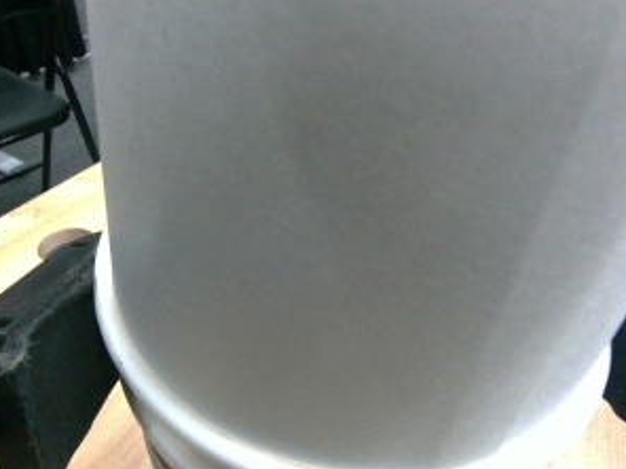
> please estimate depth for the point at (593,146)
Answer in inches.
1.4in
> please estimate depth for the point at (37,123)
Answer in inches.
38.6in
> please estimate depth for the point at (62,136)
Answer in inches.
68.0in
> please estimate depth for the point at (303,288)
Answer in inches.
1.7in
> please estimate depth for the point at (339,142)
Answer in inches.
1.4in
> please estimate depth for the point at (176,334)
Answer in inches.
2.1in
